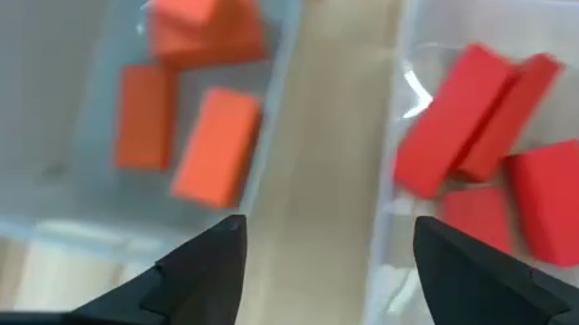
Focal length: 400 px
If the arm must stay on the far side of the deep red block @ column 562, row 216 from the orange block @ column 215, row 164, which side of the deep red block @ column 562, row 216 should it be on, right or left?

right

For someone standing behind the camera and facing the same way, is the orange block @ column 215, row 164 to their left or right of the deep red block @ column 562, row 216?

left

